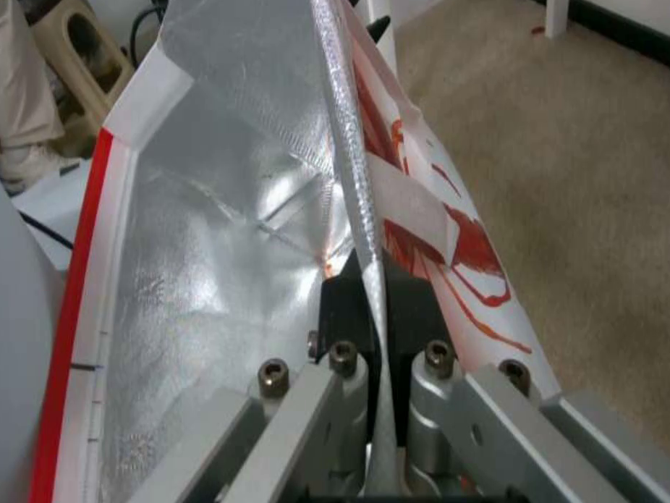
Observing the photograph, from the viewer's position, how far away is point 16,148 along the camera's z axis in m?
1.159

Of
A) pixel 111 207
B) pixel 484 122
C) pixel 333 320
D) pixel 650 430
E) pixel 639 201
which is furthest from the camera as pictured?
pixel 484 122

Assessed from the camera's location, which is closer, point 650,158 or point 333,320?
point 333,320

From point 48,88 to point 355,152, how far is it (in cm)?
151.1

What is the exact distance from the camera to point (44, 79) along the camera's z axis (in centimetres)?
118.5

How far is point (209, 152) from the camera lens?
0.274 meters

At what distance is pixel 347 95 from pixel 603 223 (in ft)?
2.569

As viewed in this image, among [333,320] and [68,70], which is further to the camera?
[68,70]

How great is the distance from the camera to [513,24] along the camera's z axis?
112.0cm

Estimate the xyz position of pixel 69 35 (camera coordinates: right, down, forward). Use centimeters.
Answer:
(-108.5, -66.4, 143.8)

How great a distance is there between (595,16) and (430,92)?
1.515 feet

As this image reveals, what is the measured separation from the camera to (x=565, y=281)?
25.91 inches

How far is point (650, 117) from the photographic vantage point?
2.561ft

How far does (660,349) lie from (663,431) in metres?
0.107

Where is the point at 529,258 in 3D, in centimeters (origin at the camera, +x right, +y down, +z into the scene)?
(39.6, 1.0, 70.7)

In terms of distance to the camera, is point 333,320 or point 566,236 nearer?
point 333,320

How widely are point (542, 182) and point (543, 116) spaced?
0.598ft

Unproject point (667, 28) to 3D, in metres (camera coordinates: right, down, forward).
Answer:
(0.784, -0.395, 0.815)

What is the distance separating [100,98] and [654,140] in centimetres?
186.7

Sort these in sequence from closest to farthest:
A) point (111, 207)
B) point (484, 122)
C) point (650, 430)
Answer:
point (111, 207) → point (650, 430) → point (484, 122)

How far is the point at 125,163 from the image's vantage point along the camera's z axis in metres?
0.267

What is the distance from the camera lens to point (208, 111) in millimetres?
257

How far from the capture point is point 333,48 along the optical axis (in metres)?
0.131
